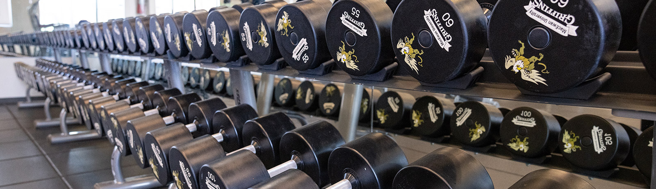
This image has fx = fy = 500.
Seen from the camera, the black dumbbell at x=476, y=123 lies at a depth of 1.75 meters.
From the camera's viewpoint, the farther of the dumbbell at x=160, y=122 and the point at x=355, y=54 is the dumbbell at x=160, y=122.
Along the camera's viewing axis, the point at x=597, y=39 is 0.78 meters out.
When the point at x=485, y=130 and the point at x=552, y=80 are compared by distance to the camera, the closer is the point at x=552, y=80.
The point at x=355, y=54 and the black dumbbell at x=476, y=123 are 0.84 meters apart.
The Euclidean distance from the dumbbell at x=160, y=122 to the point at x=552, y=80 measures 1.23 meters.
